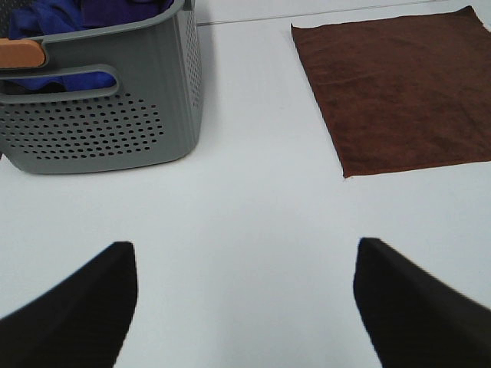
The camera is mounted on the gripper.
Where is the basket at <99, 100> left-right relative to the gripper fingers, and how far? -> Maybe 5.6 inches left.
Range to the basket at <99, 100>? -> Around 15.0 inches.
